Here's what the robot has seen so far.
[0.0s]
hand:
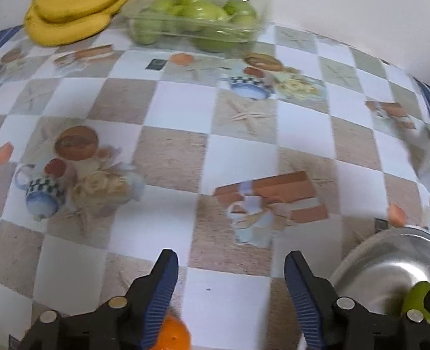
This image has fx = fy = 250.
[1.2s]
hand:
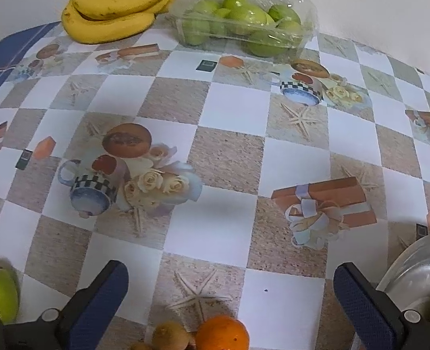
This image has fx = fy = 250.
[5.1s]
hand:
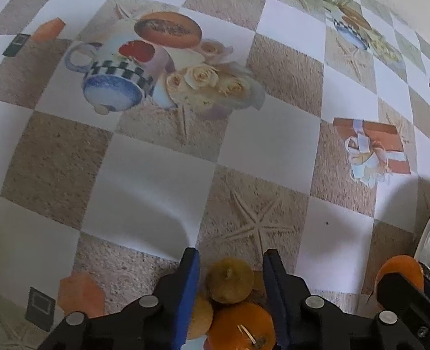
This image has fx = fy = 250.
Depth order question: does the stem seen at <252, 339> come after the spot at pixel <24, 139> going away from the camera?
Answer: No.
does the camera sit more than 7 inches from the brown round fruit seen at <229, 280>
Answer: No.
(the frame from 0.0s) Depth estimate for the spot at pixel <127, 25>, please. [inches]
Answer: Around 12.8 inches.
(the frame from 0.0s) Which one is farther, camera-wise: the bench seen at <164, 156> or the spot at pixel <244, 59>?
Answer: The spot at pixel <244, 59>.
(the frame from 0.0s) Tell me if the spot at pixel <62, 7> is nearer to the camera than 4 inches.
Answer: No.
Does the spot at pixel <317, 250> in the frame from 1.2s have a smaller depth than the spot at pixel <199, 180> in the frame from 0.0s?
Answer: Yes.
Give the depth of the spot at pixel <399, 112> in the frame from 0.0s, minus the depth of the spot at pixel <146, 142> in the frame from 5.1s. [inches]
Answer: 5.8 inches.
